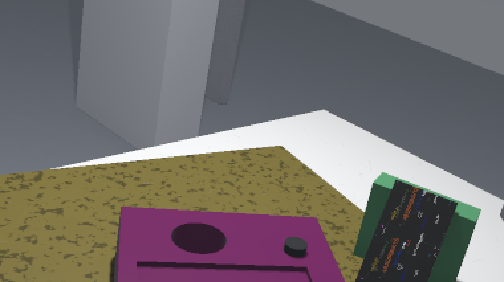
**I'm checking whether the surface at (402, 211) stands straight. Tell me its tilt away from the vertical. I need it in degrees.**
31°.

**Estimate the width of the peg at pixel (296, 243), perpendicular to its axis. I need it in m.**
0.02 m.

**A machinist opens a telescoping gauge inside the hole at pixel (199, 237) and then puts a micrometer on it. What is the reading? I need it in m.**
0.05 m.

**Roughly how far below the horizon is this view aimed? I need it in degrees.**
24°.

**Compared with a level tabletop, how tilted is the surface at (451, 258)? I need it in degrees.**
90°.

